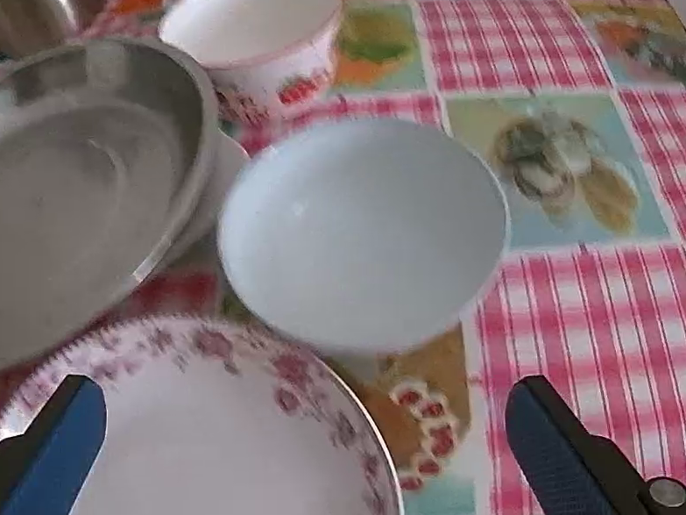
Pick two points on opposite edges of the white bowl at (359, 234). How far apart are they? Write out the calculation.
Real size ≈ 11.3 cm
Edges: (218, 236), (506, 236)
Size in the image = 506 - 218 = 288 px
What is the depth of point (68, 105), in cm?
31.8
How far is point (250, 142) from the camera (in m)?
0.322
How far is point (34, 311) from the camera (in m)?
0.234
